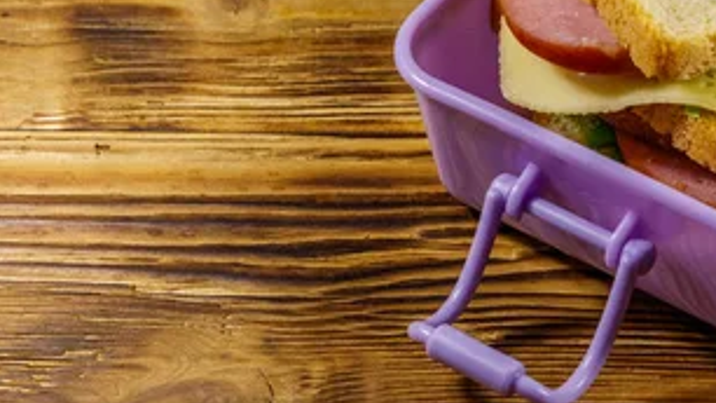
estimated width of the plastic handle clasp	4.7 cm
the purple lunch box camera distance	53.2 cm
